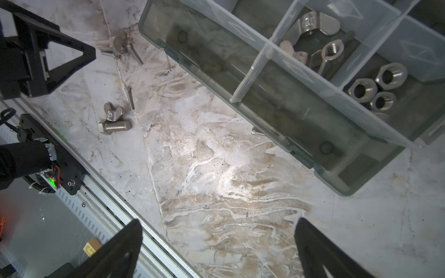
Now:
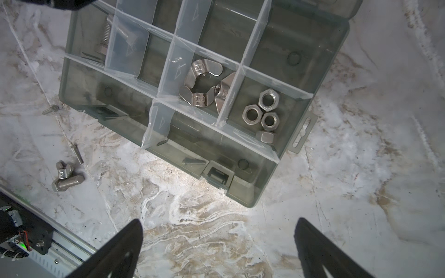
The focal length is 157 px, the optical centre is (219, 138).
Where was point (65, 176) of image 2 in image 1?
[114, 119]
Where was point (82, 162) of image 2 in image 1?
[133, 108]
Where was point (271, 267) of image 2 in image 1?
hidden
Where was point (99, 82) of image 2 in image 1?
[173, 23]
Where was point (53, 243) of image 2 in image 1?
[82, 186]
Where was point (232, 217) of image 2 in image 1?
[293, 203]
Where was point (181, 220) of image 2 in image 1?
[230, 193]
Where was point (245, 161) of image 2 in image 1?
[330, 145]
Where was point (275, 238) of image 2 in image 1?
[339, 237]
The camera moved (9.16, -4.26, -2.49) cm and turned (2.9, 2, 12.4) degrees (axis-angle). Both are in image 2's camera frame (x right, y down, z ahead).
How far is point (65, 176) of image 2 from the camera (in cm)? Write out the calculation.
In image 1: (114, 119)
Lens distortion: small
Corrected for the turn = (114, 119) rotated by (-2.9, -2, -12.4) degrees = (105, 151)
Disparity in x = 105 - 65 = 40 px
Pixels from centre = 105 - 219 = -114 px
Depth = (focal length * move right - pixels from centre * move ahead) / disparity = (157 * 9.16 - (-114) * (-2.49)) / 40 = (1438.12 - 283.86) / 40 = 1154.26 / 40 = 28.9 cm
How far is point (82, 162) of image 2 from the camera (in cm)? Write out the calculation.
In image 1: (133, 108)
Lens distortion: small
Corrected for the turn = (133, 108) rotated by (-2.9, -2, -12.4) degrees = (123, 136)
Disparity in x = 123 - 82 = 41 px
Pixels from centre = 123 - 219 = -96 px
Depth = (focal length * move right - pixels from centre * move ahead) / disparity = (157 * 9.16 - (-96) * (-2.49)) / 41 = (1438.12 - 239.04) / 41 = 1199.08 / 41 = 29.2 cm
